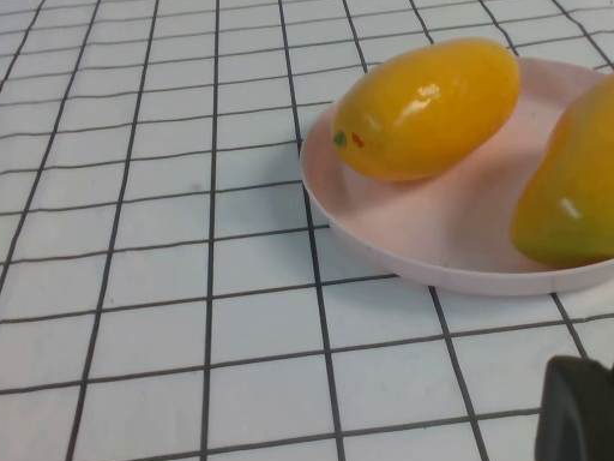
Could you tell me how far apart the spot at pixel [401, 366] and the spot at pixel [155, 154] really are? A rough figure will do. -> 0.21 m
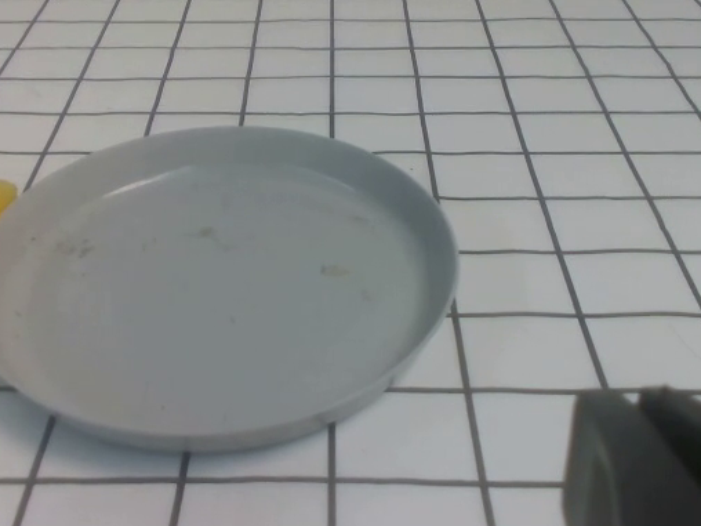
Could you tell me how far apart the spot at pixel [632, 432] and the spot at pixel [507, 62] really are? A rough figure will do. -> 0.48 m
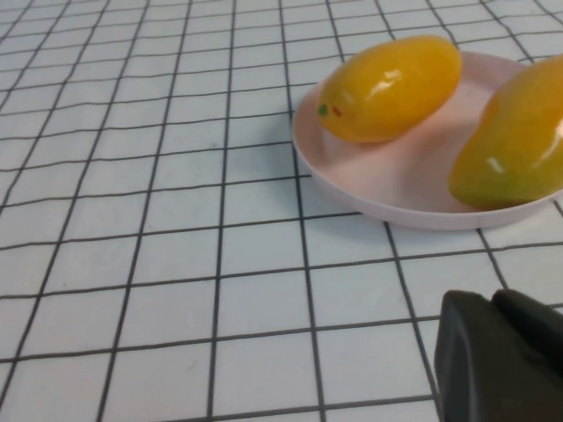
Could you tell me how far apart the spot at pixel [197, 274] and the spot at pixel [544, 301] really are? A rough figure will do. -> 0.18 m
